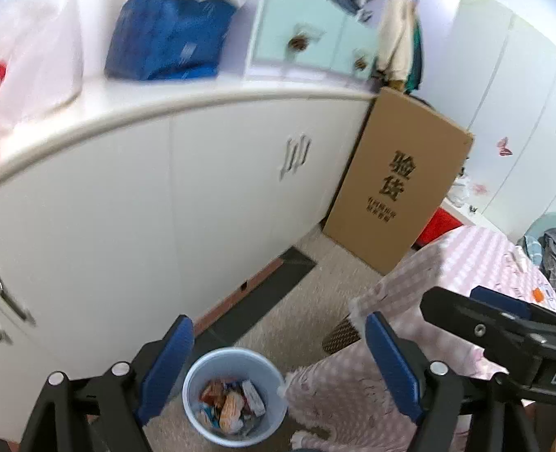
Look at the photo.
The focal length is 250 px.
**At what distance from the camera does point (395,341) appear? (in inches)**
About 3.3 inches

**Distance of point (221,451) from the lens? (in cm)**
About 52.2 centimetres

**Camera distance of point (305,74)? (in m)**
About 0.684 metres

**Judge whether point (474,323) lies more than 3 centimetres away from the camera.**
Yes

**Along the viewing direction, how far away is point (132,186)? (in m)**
About 0.344 metres

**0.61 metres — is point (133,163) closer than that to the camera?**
Yes

